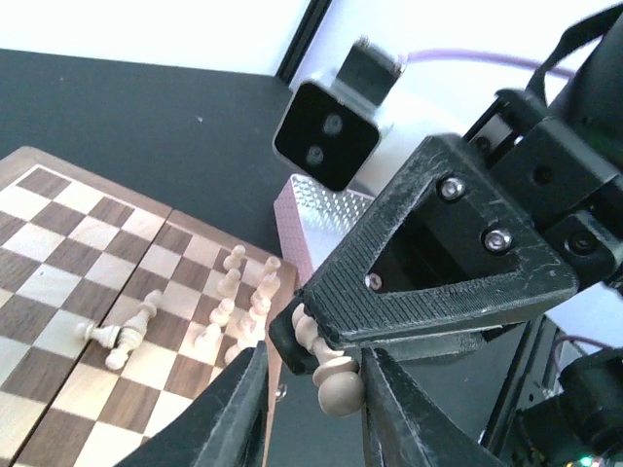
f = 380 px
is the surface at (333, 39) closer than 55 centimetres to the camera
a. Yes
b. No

b. No

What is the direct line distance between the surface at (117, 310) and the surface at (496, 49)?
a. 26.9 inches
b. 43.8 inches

a. 26.9 inches

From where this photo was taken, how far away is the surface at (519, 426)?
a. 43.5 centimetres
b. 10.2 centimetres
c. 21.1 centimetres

a. 43.5 centimetres

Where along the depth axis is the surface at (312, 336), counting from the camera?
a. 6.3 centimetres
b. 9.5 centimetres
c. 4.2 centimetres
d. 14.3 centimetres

b. 9.5 centimetres

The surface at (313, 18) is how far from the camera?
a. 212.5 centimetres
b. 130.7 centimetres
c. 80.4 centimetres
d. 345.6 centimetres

c. 80.4 centimetres

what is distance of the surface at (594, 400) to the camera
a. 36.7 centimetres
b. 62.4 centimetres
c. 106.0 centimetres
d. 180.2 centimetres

a. 36.7 centimetres

